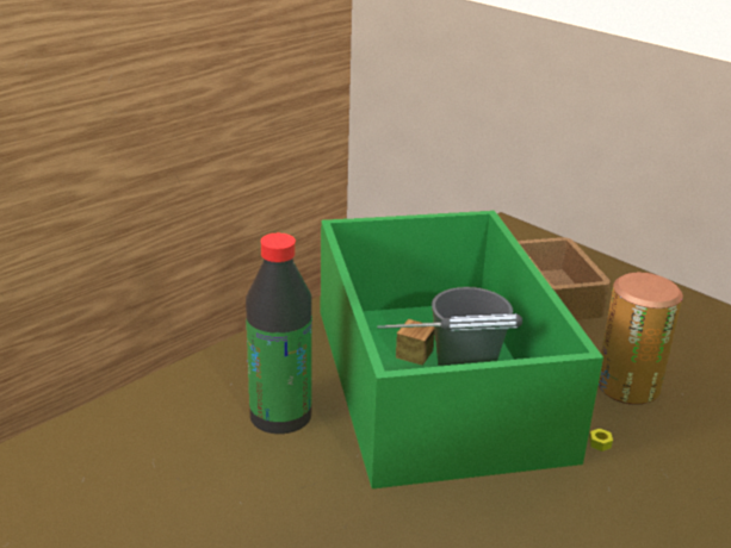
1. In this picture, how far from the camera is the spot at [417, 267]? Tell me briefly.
Looks like 105.4 centimetres.
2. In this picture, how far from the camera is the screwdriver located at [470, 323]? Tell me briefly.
Looks like 88.1 centimetres.
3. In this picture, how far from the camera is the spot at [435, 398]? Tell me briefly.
Looks like 77.7 centimetres.
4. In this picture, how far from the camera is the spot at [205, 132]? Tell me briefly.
Looks like 130.8 centimetres.
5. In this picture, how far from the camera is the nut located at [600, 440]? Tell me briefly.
Looks like 86.5 centimetres.
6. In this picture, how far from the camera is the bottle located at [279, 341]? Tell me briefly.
Looks like 82.4 centimetres.
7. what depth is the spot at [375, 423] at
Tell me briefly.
Estimated at 77.7 centimetres.
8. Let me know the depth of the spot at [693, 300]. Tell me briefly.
Looks like 112.0 centimetres.
